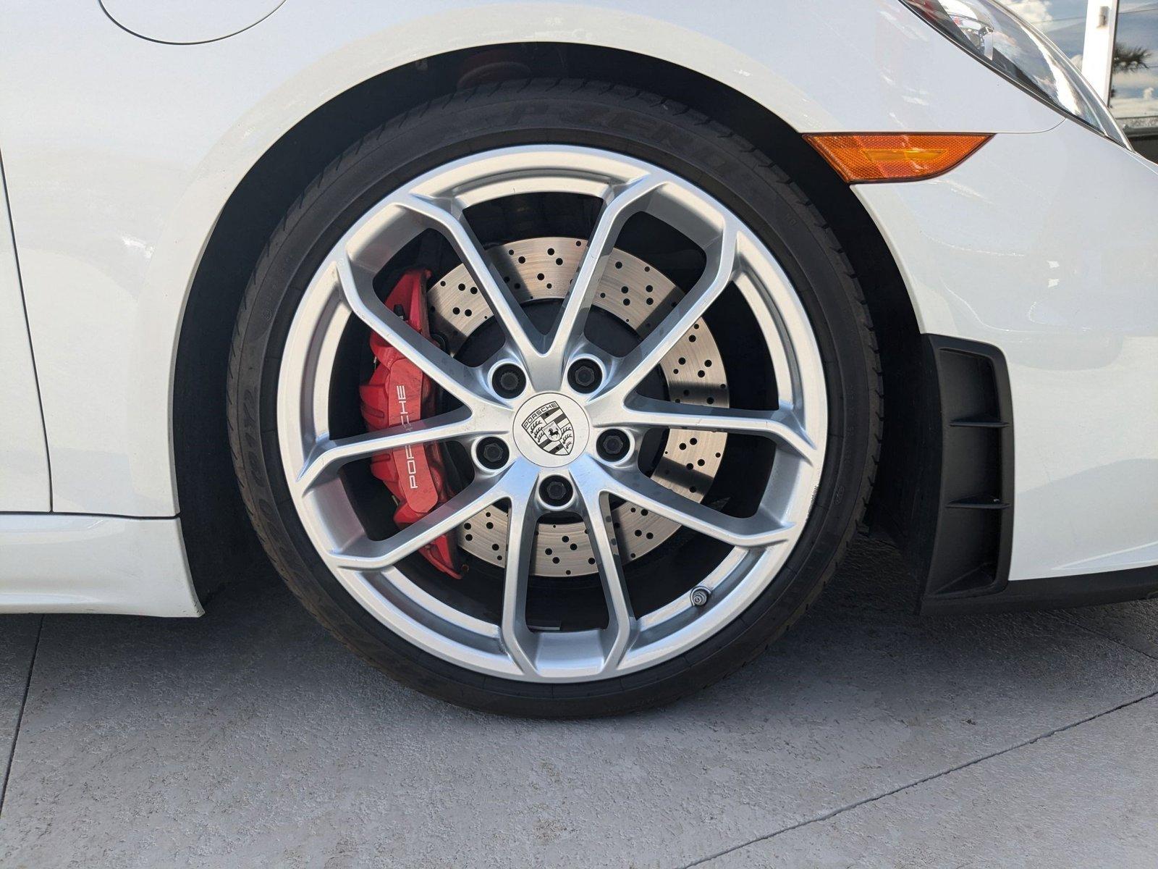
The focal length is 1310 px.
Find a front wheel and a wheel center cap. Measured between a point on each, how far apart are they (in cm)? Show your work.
Front wheel: pixel (554, 397), depth ≈ 130.4 cm
Wheel center cap: pixel (551, 430), depth ≈ 131.0 cm
Gap across the image ≈ 3.2 cm
Depth gap = 131.0 - 130.4 = 0.6 cm
Distance = sqrt(gap across the image^2 + depth gap^2) = sqrt(3.2^2 + 0.6^2) = 3.3 cm
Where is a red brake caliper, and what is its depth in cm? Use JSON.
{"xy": [404, 409], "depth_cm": 136.8}
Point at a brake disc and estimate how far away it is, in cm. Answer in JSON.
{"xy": [677, 372], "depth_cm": 142.7}
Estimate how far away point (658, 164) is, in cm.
125.4
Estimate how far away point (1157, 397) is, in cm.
124.8
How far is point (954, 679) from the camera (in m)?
1.439
